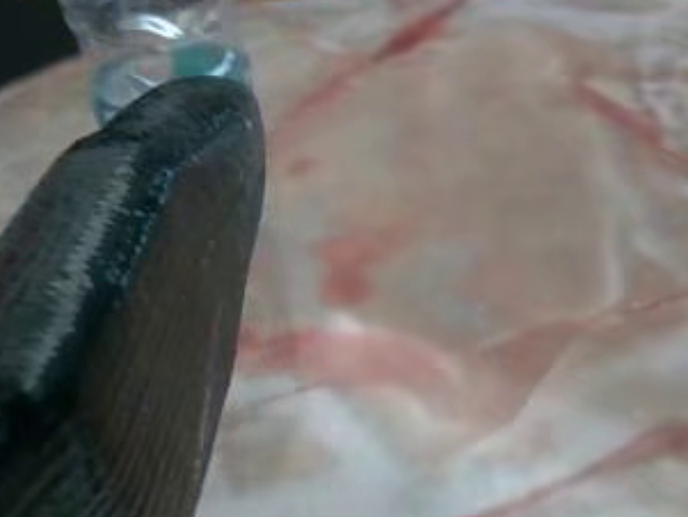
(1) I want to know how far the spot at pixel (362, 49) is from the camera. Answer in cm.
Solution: approximately 47 centimeters
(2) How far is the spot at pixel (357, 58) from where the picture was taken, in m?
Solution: approximately 0.46 meters
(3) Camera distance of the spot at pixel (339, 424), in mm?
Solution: approximately 259 millimeters
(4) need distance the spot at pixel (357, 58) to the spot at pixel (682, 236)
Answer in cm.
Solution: approximately 20 centimeters
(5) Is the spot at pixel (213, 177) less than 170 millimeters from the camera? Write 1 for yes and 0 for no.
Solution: 1
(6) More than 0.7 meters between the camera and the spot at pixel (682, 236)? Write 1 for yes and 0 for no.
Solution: 0
